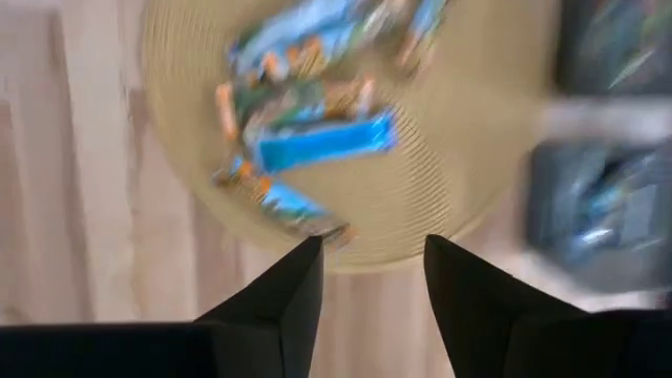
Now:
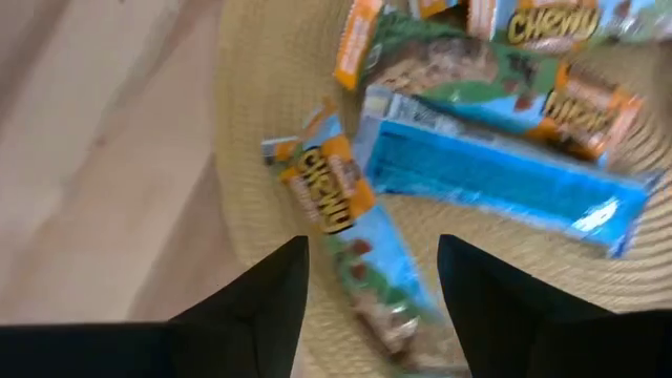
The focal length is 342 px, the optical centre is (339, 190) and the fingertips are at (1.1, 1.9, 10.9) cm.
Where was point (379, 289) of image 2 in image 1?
[290, 215]
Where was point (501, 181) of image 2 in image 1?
[321, 146]
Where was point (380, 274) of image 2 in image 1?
[287, 209]
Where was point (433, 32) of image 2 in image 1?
[259, 94]
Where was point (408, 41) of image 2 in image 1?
[251, 103]
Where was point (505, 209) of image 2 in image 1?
[331, 157]
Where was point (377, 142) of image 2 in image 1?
[262, 152]
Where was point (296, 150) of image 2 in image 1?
[227, 176]
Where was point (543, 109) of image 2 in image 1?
[325, 104]
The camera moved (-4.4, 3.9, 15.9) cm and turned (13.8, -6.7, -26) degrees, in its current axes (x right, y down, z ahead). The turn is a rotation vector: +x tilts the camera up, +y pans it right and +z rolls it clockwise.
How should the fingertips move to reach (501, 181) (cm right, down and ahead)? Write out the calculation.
In image 1: (321, 146)
Lens distortion: small
Without the rotation = (321, 146) rotated by (-13.8, 6.7, 26) degrees = (363, 232)
Disparity in x = 363 - 501 = -138 px
Pixels from centre = 363 - 339 = 24 px
Depth = (focal length * move right - pixels from centre * move ahead) / disparity = (342 * (-4.4) - 24 * 15.9) / (-138) = (-1504.8 - 381.6) / (-138) = -1886.4 / (-138) = 13.7 cm
Right of the camera = (x - centre x) * depth / focal length = (501 - 339) * 13.7 / 342 = 6.5 cm
Down from the camera = (y - centre y) * depth / focal length = (181 - 190) * 13.7 / 342 = -0.4 cm
From the fingertips = (right, down, depth) - fingertips = (6.5, -0.4, 13.7) - (1.1, 1.9, 10.9) = (5.4, -2.3, 2.8) cm
Between the fingers? no
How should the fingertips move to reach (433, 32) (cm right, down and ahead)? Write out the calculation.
In image 1: (259, 94)
Lens distortion: small
Without the rotation = (259, 94) rotated by (-13.8, 6.7, 26) degrees = (331, 162)
Disparity in y = 162 - 32 = 130 px
Pixels from centre = 162 - 190 = -28 px
Depth = (focal length * move down - pixels from centre * move ahead) / disparity = (342 * 3.9 - (-28) * 15.9) / 130 = (1333.8 - (-445.2)) / 130 = 1779 / 130 = 13.7 cm
Right of the camera = (x - centre x) * depth / focal length = (433 - 339) * 13.7 / 342 = 3.8 cm
Down from the camera = (y - centre y) * depth / focal length = (32 - 190) * 13.7 / 342 = -6.3 cm
From the fingertips = (right, down, depth) - fingertips = (3.8, -6.3, 13.7) - (1.1, 1.9, 10.9) = (2.7, -8.2, 2.8) cm
Between the fingers? no
